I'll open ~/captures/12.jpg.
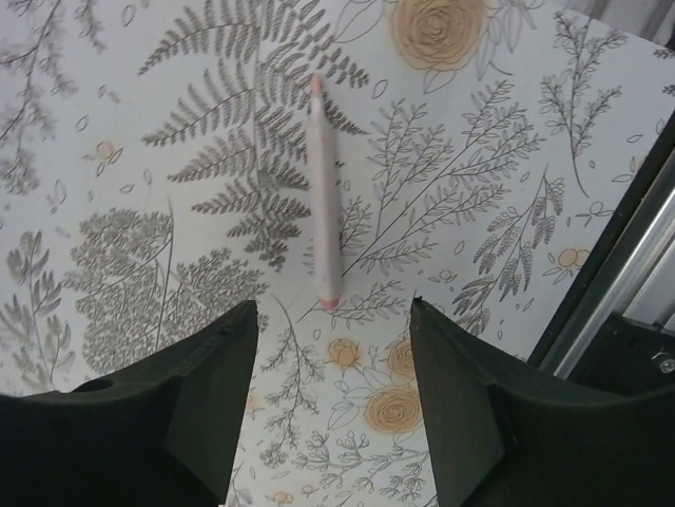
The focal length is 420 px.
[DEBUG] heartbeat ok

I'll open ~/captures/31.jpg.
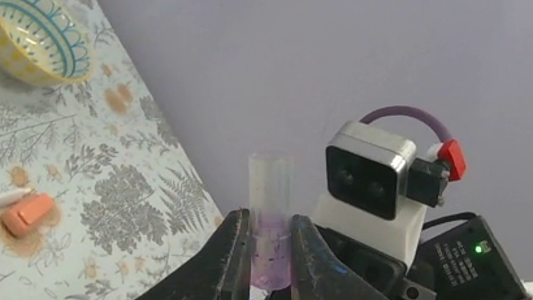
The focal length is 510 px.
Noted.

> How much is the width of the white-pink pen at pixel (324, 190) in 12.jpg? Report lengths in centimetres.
1.4 centimetres.
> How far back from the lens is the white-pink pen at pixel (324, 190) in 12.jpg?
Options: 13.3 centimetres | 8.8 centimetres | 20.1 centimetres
20.1 centimetres
